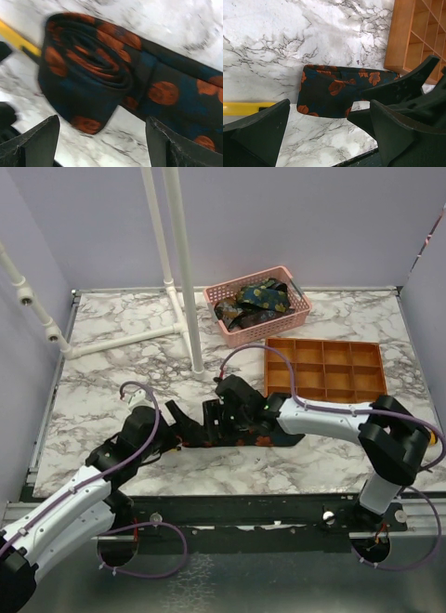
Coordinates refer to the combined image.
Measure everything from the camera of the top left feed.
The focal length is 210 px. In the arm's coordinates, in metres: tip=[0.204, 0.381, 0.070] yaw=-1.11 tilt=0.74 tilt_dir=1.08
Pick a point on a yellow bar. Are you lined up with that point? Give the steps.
Yellow bar: pixel (12, 34)
Going straight down, the gripper lands at: (104, 119)
Offset right in the picture ≈ -0.133 m
Offset up in the picture ≈ 0.061 m
Picture right, in the arm's axes = (cos(yaw), sin(yaw)) = (cos(-1.11), sin(-1.11)) = (0.445, -0.896)
Picture up, in the arm's axes = (-sin(yaw), cos(yaw)) = (0.896, 0.445)
Move = offset right × picture right + offset up × picture up = -0.133 × (0.445, -0.896) + 0.061 × (0.896, 0.445) = (-0.005, 0.146) m
New position = tip + move = (0.204, 0.381) + (-0.005, 0.146) = (0.199, 0.527) m
Distance to move = √((-0.005)² + 0.146²) = 0.146 m
Lined up (within 0.02 m)? 0.146 ≥ 0.02, so no
